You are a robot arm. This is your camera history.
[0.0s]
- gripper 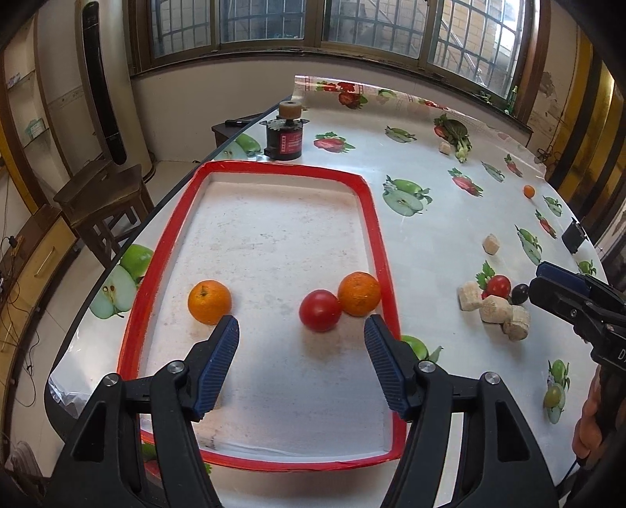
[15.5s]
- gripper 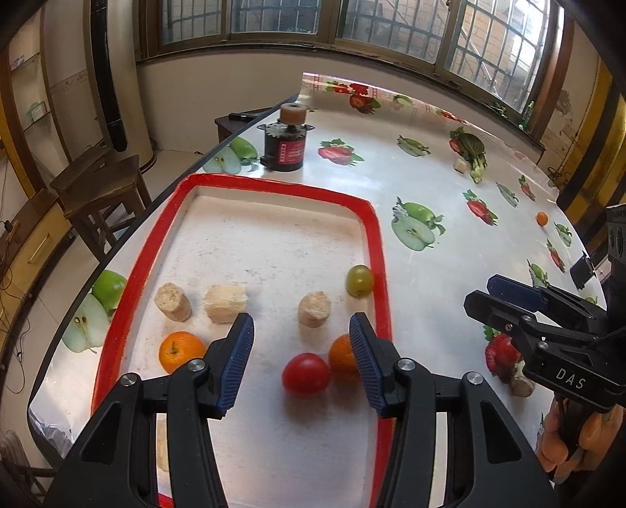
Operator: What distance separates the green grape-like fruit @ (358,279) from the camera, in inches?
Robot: 7.8
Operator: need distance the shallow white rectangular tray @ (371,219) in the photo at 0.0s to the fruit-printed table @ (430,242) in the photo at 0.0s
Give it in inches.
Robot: 3.5
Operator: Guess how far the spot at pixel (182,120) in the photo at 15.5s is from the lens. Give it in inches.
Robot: 57.3
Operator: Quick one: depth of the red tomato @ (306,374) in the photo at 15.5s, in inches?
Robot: 5.6
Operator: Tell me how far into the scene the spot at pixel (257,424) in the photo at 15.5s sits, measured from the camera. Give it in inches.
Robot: 5.5
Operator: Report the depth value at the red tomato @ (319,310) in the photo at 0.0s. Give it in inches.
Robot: 6.9
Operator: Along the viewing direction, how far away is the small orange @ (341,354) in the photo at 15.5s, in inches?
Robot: 6.1
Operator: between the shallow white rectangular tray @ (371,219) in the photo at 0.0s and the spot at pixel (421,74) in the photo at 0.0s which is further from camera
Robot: spot at pixel (421,74) in the photo at 0.0s
